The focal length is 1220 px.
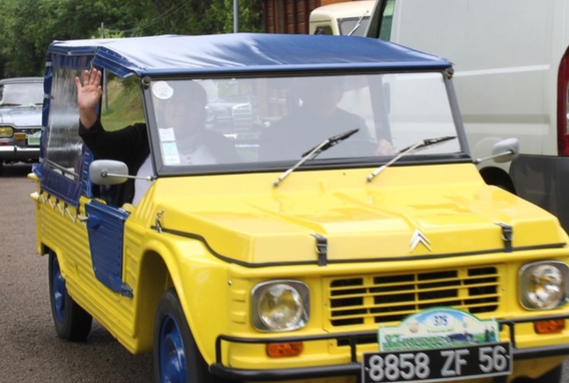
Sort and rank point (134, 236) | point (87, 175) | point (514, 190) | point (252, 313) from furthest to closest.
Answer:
point (514, 190), point (87, 175), point (134, 236), point (252, 313)

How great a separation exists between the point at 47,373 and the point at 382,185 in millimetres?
2373

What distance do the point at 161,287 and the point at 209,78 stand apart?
3.51ft

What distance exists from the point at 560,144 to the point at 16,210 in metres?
9.77

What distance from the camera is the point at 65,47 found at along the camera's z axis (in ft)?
24.1

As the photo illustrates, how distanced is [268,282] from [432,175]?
161 centimetres

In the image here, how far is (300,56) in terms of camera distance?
6.27 meters

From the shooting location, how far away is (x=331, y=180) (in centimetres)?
581

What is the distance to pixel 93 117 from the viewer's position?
6456mm

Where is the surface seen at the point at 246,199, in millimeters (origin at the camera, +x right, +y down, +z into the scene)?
(-174, 36, 5586)

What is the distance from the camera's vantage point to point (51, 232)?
7901 mm

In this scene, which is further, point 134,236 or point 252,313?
point 134,236

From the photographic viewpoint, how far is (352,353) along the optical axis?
468 cm

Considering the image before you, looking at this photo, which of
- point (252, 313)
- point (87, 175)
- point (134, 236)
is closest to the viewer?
point (252, 313)

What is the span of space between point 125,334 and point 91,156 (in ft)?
4.34

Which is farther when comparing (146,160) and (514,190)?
(514,190)

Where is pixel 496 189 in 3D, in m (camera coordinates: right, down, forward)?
(1.03, -0.01, 5.90)

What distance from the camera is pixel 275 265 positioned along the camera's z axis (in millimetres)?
4649

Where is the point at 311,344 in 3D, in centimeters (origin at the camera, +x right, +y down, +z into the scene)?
(10, 59, 469)

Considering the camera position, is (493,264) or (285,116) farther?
(285,116)

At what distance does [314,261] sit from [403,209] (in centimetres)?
77

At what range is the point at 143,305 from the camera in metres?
5.63

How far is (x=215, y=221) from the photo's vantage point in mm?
5041
